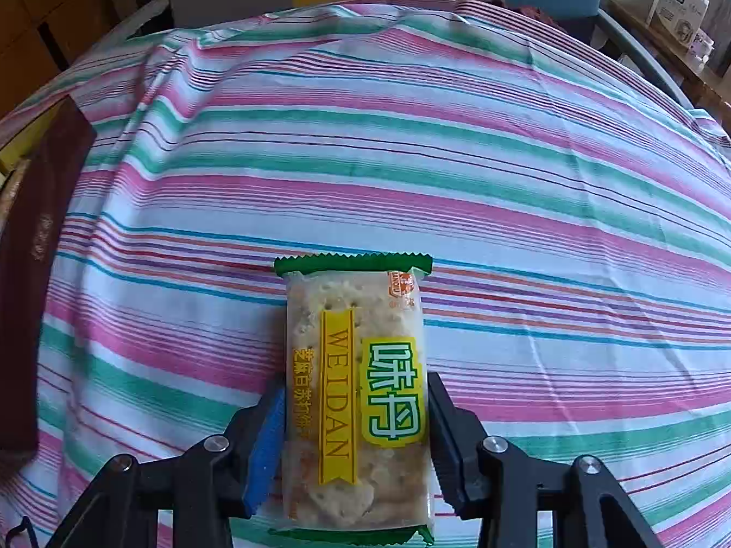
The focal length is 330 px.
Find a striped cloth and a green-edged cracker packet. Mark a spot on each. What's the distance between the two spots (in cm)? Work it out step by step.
Striped cloth: pixel (610, 290), depth ≈ 14.5 cm
Green-edged cracker packet: pixel (357, 456), depth ≈ 9.5 cm
Difference across the image ≈ 15.0 cm
Depth difference = 14.5 - 9.5 = 5.0 cm
Straight-line distance = √(difference across the image² + depth difference²) = √(15.0² + 5.0²) = 15.8 cm
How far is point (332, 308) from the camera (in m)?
0.118
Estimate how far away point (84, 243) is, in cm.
16.2
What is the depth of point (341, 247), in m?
0.155
